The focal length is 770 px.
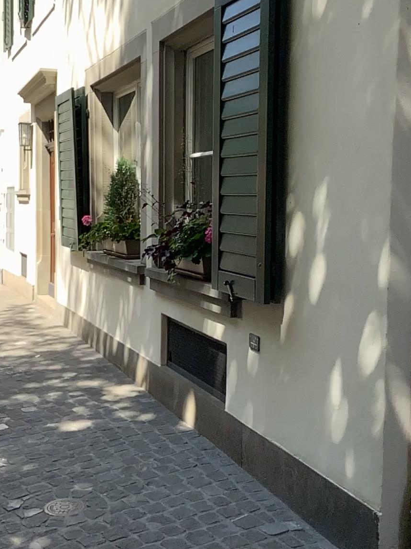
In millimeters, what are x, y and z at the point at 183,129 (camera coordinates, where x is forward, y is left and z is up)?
(4752, 136, 902)

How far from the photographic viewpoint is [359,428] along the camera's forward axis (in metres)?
3.00

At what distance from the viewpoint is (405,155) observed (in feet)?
8.93

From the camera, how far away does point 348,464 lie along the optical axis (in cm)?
304

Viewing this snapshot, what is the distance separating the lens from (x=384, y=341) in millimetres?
2855

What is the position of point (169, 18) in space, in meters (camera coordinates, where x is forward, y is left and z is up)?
(4.76, 0.23, 1.61)

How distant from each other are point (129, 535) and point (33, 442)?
4.32 feet

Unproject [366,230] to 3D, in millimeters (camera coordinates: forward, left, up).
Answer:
(2906, -606, 166)

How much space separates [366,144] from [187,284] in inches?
75.0

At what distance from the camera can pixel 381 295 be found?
9.37 ft

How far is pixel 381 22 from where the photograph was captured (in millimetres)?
2759

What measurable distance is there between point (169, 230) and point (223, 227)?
3.03 feet

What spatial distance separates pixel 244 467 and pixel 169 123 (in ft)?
7.34

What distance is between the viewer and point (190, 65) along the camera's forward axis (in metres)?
4.64

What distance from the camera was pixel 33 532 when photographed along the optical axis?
3.25m

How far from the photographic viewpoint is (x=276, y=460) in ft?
11.6
